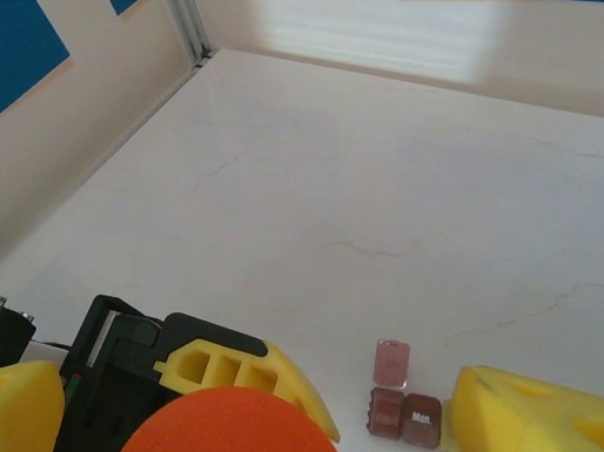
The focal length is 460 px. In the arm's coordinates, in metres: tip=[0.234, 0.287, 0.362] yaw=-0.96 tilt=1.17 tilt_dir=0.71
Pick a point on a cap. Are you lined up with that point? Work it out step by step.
Cap: at (229, 451)
Going straight down, the gripper lands at: (259, 390)
Gap right in the image ≈ -0.007 m
Gap up in the image ≈ -0.011 m
Image right, in the arm's axes = (cos(yaw), sin(yaw)) = (cos(-0.96), sin(-0.96)) = (0.574, -0.819)
Image up, in the arm's axes = (-sin(yaw), cos(yaw)) = (0.819, 0.574)
Move = gap right × image right + gap up × image up = -0.007 × (0.574, -0.819) + (-0.011) × (0.819, 0.574) = (-0.013, -0.001) m
Goal = tip + move = (0.234, 0.287) + (-0.013, -0.001) = (0.221, 0.286) m
Length of the move = √((-0.013)² + (-0.001)²) = 0.013 m
Lined up (within 0.02 m)? 0.013 < 0.02, so yes
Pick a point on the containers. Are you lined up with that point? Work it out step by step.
Containers: at (403, 415)
Going straight down, the gripper lands at: (259, 390)
Gap right in the image ≈ 0.048 m
Gap up in the image ≈ 0.087 m (measured parallel to the ground, though from here the point appears below the landing spot)
Image right, in the arm's axes = (cos(yaw), sin(yaw)) = (cos(-0.96), sin(-0.96)) = (0.574, -0.819)
Image up, in the arm's axes = (-sin(yaw), cos(yaw)) = (0.819, 0.574)
Move = gap right × image right + gap up × image up = 0.048 × (0.574, -0.819) + 0.087 × (0.819, 0.574) = (0.099, 0.011) m
Goal = tip + move = (0.234, 0.287) + (0.099, 0.011) = (0.333, 0.298) m
Length of the move = √(0.099² + 0.011²) = 0.100 m
Lined up (within 0.02 m)? 0.100 ≥ 0.02, so no
